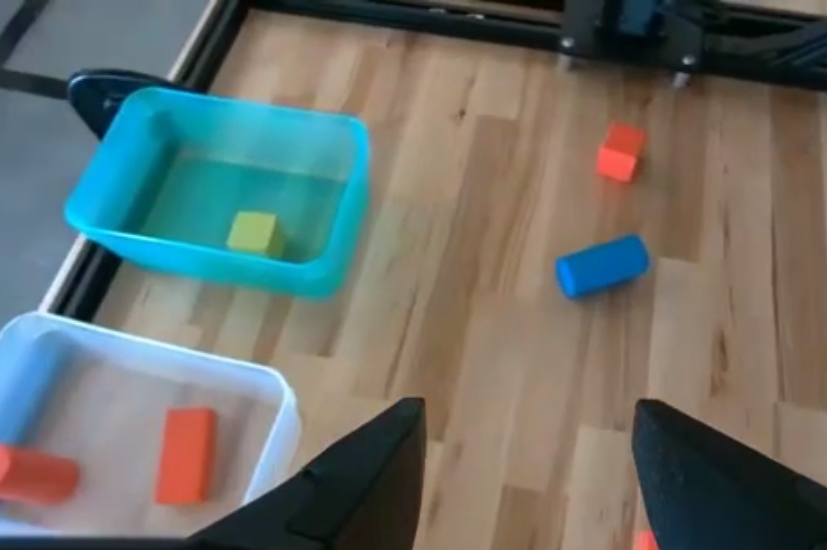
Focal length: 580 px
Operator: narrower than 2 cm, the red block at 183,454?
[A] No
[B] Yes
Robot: [A]
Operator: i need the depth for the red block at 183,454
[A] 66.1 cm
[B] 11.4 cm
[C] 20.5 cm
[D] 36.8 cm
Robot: [D]
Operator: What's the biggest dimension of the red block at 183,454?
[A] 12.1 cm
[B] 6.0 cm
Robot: [B]
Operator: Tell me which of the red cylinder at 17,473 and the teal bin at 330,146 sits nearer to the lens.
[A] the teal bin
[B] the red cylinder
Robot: [B]
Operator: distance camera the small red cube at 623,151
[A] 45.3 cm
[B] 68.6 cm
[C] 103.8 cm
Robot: [A]
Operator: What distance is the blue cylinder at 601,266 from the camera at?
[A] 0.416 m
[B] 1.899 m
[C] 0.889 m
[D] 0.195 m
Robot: [A]
